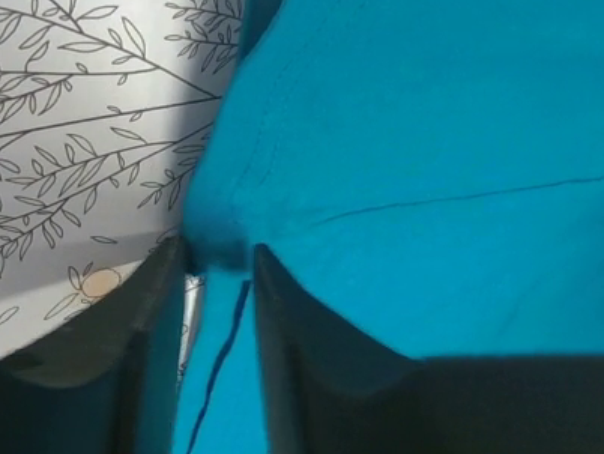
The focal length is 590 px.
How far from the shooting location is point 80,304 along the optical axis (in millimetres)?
147

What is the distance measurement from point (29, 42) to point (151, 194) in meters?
0.048

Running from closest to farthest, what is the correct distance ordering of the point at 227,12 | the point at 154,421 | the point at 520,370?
the point at 520,370, the point at 154,421, the point at 227,12

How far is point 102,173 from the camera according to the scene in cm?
12.6

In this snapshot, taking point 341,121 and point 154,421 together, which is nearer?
point 154,421

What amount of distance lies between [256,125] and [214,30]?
0.029 meters

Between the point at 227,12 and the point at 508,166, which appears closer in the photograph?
the point at 227,12

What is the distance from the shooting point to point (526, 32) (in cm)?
16.7

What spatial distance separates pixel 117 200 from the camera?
133 mm

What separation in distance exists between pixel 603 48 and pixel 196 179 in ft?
0.451

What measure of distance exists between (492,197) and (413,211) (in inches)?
1.61

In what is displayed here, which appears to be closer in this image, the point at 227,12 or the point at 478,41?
the point at 227,12

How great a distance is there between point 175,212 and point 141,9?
54 millimetres

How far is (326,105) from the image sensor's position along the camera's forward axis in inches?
5.96

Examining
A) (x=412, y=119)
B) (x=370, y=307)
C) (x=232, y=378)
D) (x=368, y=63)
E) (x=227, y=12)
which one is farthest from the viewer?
(x=370, y=307)

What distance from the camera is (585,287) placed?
1.143 feet

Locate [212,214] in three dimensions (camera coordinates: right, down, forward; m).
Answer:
(-0.023, -0.003, 0.153)

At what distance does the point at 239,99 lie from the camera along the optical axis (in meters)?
0.132

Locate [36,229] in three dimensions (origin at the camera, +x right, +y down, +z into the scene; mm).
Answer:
(-59, 1, 125)

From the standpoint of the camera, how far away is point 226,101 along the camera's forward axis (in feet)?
0.427

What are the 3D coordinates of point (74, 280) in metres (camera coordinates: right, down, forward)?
(-0.056, 0.013, 0.141)

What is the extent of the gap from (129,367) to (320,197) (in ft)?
0.353

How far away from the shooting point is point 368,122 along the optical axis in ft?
0.541
